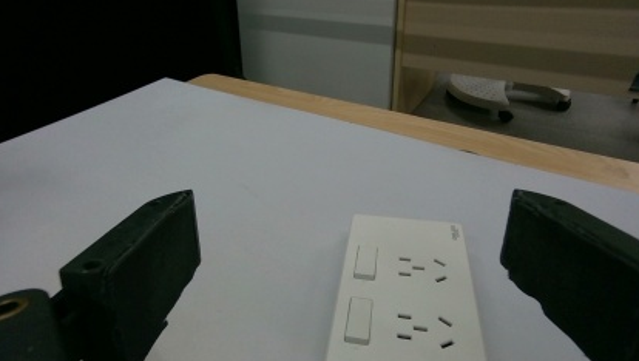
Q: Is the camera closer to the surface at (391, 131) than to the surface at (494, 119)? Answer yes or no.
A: Yes.
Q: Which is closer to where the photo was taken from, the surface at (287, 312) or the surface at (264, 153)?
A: surface at (287, 312)
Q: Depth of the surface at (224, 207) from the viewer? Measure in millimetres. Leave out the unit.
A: 324
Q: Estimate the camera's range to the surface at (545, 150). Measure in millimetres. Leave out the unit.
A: 398
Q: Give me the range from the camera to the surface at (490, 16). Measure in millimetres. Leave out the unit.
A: 1175
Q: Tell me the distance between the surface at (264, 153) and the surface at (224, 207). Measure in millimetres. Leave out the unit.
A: 98
